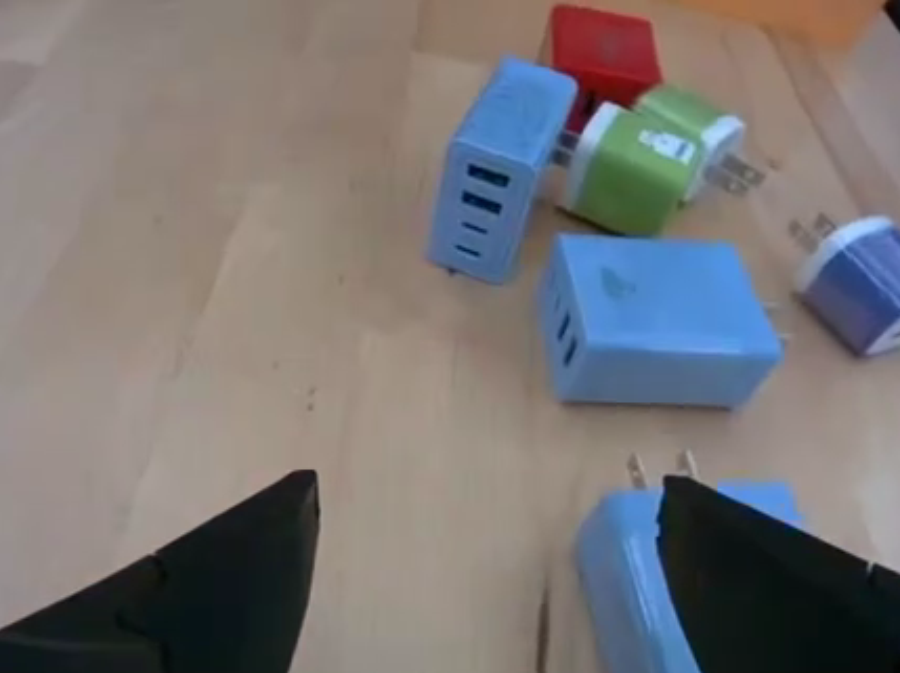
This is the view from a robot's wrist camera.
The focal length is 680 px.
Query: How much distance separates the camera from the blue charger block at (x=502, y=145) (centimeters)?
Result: 18.7 centimetres
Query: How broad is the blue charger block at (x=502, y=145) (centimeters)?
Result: 2.7 centimetres
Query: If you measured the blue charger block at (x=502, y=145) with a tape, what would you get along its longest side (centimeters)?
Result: 6.8 centimetres
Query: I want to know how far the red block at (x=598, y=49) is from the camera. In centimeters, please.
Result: 27.0 centimetres
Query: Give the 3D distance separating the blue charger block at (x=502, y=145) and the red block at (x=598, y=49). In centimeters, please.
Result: 11.8 centimetres
